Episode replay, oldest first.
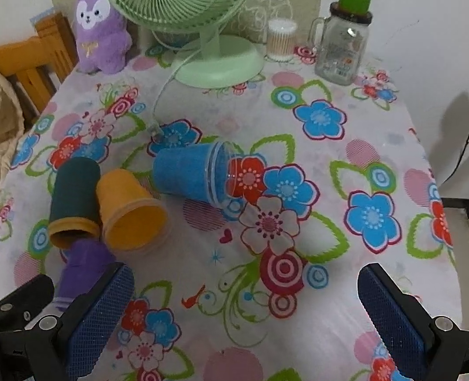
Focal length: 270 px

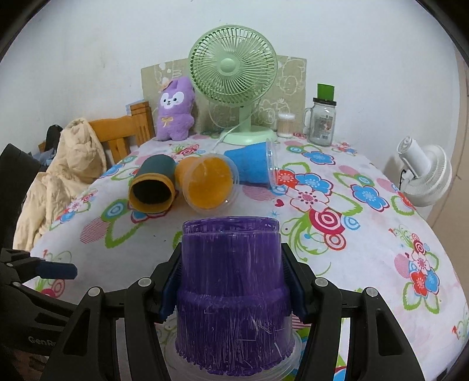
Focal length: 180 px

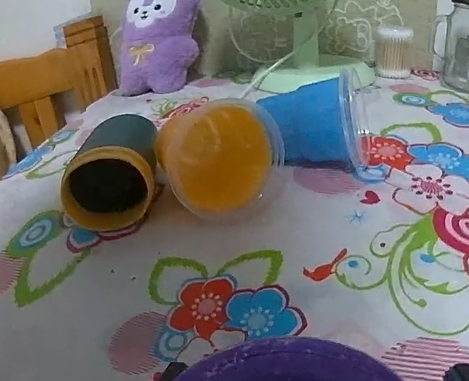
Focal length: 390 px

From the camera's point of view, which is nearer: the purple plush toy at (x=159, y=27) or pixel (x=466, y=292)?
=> pixel (x=466, y=292)
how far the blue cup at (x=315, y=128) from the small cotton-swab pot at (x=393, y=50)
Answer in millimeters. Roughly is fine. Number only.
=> 341
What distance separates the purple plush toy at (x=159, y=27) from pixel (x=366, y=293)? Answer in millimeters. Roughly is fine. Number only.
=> 520
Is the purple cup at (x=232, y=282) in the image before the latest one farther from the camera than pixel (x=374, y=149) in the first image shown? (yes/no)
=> no
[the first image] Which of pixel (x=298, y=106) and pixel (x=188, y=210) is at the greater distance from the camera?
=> pixel (x=298, y=106)
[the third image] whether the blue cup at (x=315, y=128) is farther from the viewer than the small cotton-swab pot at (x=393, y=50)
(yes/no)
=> no
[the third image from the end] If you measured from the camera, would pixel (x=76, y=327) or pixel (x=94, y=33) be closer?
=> pixel (x=76, y=327)
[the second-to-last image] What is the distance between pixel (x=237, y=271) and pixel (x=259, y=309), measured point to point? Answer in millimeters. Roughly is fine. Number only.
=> 20
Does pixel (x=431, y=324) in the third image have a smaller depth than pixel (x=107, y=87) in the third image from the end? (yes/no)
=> yes
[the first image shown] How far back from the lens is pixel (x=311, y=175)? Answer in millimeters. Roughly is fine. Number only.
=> 337
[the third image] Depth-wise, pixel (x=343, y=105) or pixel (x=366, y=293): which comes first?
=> pixel (x=366, y=293)
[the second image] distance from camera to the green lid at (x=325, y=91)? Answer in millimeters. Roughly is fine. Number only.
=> 411
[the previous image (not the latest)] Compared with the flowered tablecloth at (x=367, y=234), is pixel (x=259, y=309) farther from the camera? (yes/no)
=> no
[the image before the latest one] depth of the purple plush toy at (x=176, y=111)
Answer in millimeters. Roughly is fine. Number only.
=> 515
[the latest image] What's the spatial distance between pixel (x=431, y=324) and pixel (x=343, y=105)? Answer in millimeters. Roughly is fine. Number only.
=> 161
